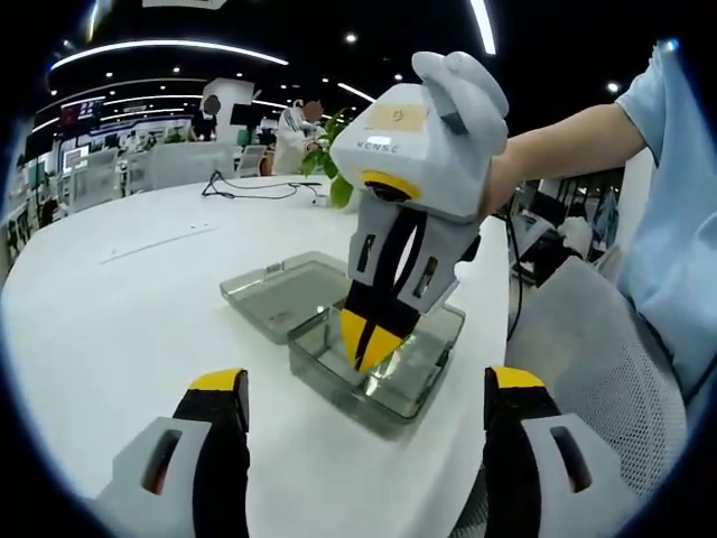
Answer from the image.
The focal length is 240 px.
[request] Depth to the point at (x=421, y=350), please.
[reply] 0.251 meters
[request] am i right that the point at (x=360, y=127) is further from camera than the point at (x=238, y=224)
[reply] no
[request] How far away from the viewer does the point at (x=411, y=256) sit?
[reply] 0.150 meters
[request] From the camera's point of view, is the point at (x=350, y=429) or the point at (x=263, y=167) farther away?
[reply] the point at (x=263, y=167)
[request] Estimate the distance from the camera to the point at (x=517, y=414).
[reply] 0.062 meters
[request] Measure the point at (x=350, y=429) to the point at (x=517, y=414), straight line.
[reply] 0.135 meters
